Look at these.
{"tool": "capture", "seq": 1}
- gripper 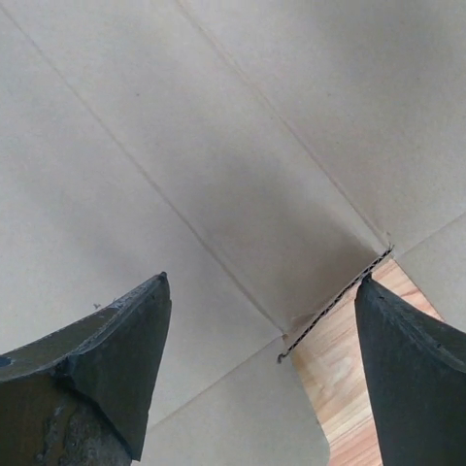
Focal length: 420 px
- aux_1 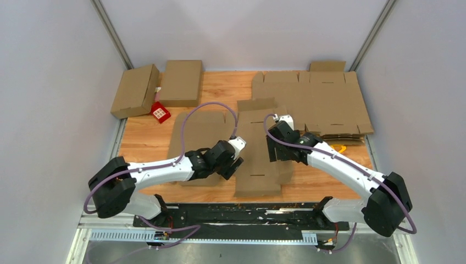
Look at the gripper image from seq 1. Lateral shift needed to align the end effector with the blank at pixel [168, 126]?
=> Left: 4.2 cm
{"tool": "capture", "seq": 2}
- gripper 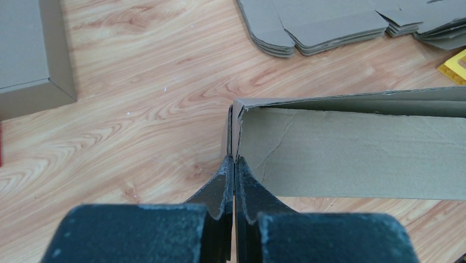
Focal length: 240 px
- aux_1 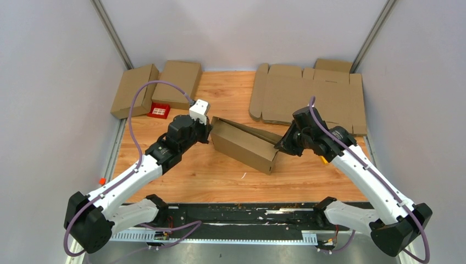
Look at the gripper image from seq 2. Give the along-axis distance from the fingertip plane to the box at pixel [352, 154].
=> 0.6 cm
